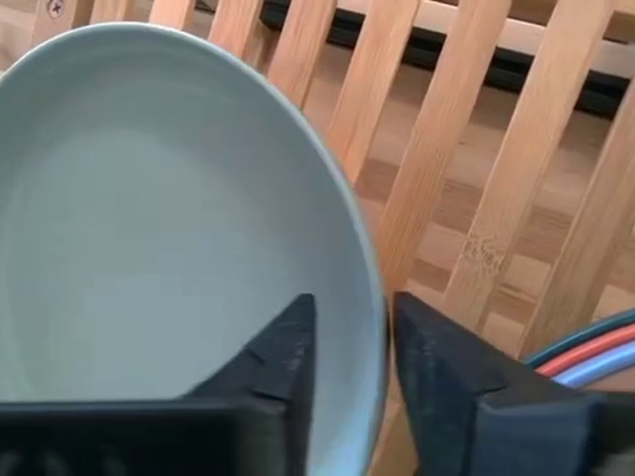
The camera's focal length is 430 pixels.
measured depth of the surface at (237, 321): 0.143 m
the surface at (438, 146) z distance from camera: 0.136 m
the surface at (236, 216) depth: 0.138 m
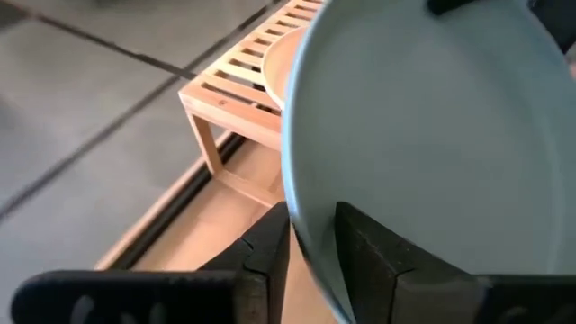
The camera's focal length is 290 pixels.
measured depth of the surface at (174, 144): 1.689 m
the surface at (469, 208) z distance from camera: 0.142 m
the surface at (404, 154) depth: 0.134 m
